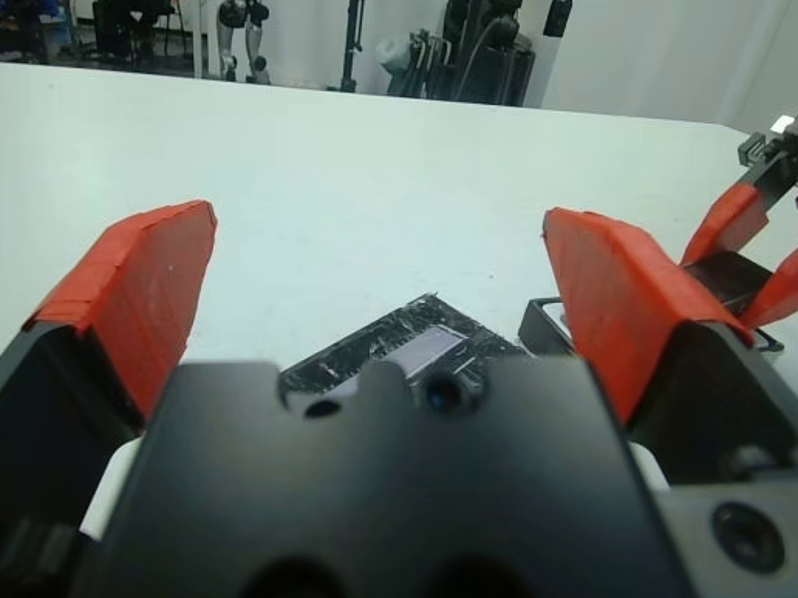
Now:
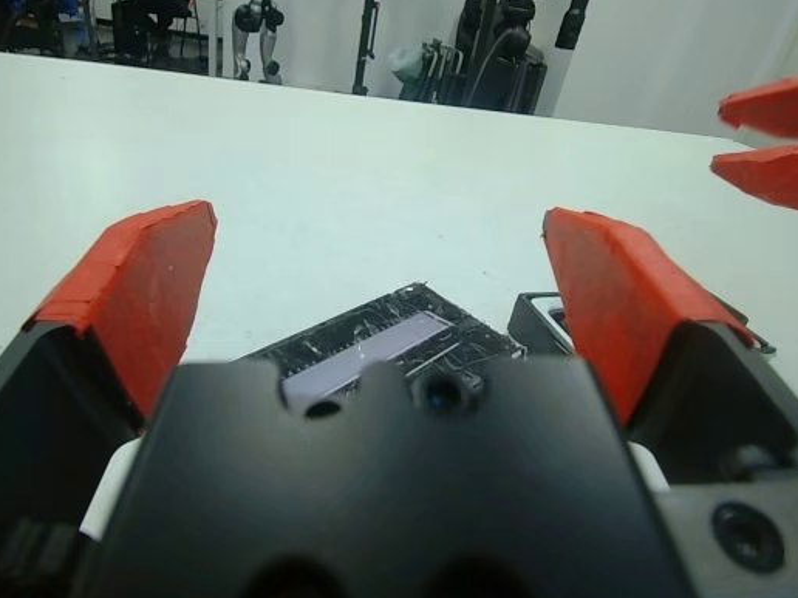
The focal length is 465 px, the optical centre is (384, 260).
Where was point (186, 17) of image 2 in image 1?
[169, 14]
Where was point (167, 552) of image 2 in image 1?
on the gripper
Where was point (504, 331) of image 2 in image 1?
[517, 341]
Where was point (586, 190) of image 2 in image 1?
[584, 185]
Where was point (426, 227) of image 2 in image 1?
[428, 231]
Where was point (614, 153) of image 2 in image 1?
[608, 145]
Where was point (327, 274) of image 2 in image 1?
[333, 285]
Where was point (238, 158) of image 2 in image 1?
[235, 165]
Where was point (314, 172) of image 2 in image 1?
[312, 177]
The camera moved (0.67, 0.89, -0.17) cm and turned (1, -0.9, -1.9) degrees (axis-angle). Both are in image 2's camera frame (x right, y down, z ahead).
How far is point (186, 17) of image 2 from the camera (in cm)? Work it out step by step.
In image 1: (169, 14)
Lens distortion: small
Corrected for the turn = (169, 14) rotated by (-1, 0.9, 1.9) degrees = (188, 19)
Shift in x = 188 - 186 = 2 px, too small to triangulate
Depth by eye ≈ 257.9 cm
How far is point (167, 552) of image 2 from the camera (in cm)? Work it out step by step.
In image 1: it moves with the camera, so can't triangulate
Depth by eye ≈ 4.2 cm
